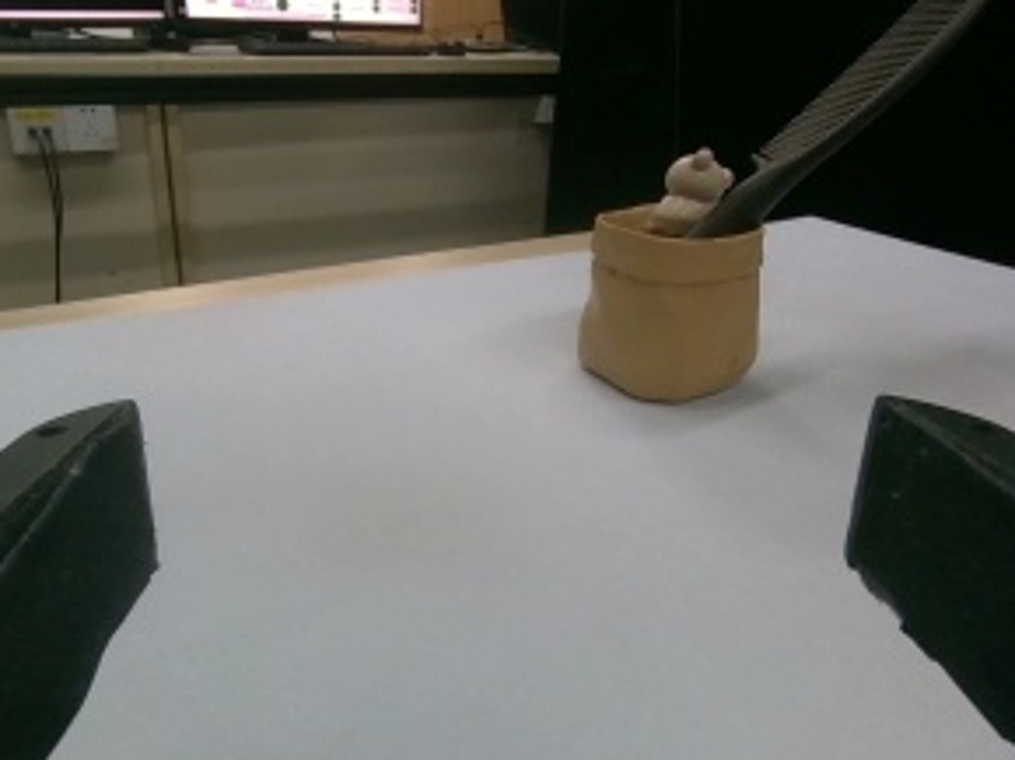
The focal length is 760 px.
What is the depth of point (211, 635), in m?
0.21
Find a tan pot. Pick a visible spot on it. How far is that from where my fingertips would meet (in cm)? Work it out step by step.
Where the fingertips would meet: pixel (489, 433), depth ≈ 11.4 cm
Tan pot: pixel (666, 330), depth ≈ 33.3 cm
Forward = object depth - fingertip depth = 33.3 - 11.4 = 21.9 cm
Right of the fingertips ≈ 9.6 cm
Down from the fingertips ≈ -3.0 cm
Distance = √(forward² + right² + down²) = √(21.9² + 9.6² + (-3.0)²) = 24.1 cm
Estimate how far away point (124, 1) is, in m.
1.59
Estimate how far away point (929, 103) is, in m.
1.02
